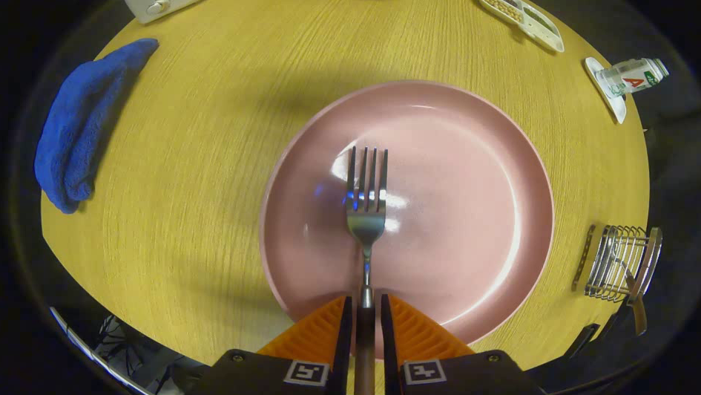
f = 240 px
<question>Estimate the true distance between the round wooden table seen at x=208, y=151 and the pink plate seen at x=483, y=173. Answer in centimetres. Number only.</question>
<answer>19.3</answer>
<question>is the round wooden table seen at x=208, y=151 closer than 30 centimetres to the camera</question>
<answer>yes</answer>
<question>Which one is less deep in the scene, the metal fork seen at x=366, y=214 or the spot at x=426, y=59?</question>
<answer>metal fork seen at x=366, y=214</answer>
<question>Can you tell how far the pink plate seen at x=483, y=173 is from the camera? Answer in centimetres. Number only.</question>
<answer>15.3</answer>
